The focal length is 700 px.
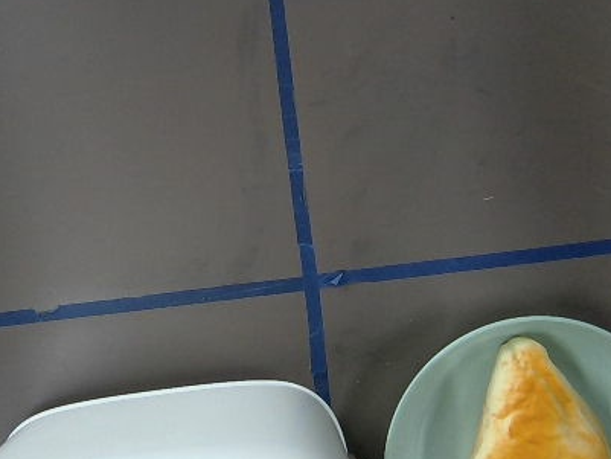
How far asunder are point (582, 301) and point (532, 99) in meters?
0.139

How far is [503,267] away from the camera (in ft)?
1.595

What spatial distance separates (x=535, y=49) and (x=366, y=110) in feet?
0.388

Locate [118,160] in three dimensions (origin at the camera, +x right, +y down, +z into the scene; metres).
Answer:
(-0.126, -0.046, 0.467)

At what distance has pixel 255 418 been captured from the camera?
0.390m

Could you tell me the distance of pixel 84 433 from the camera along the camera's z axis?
15.55 inches

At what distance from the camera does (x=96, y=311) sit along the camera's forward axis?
0.469 metres

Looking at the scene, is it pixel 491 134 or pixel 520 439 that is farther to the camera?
pixel 491 134

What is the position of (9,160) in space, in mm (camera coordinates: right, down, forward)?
(-199, -46, 462)

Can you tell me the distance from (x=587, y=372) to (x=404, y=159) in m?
0.187

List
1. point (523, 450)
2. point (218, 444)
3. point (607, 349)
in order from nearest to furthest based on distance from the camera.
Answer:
point (218, 444) → point (523, 450) → point (607, 349)

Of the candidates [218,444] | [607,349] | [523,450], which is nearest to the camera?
[218,444]

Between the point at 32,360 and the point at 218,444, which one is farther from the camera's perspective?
the point at 32,360

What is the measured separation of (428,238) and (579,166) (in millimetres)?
111

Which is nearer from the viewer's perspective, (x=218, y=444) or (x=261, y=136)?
(x=218, y=444)

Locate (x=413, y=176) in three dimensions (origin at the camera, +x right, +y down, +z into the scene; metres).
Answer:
(0.072, -0.036, 0.480)

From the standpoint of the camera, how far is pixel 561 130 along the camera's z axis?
0.485 meters

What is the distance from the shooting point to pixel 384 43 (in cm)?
47.6

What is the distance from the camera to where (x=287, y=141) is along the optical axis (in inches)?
18.65

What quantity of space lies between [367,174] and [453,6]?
123 mm

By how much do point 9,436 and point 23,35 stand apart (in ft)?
0.871

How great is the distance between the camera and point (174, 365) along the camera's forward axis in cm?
47.4

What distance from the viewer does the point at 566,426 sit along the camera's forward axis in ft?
1.462
